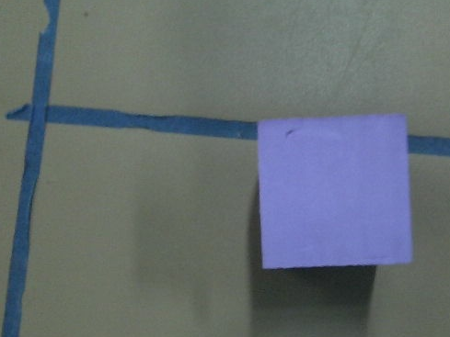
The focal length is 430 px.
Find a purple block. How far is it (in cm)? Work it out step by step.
Location: (334, 173)
Endpoints: (259, 195), (408, 188)
Size in pixels = √((408 − 259)² + (195 − 188)²) = 149 px
Actual size ≈ 5.9 cm
Distance = focal length × actual size ÷ size in pixels = 430 × 5.9 ÷ 149 = 17.0 cm
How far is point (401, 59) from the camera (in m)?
0.23
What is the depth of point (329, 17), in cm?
23.1
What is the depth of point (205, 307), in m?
0.23
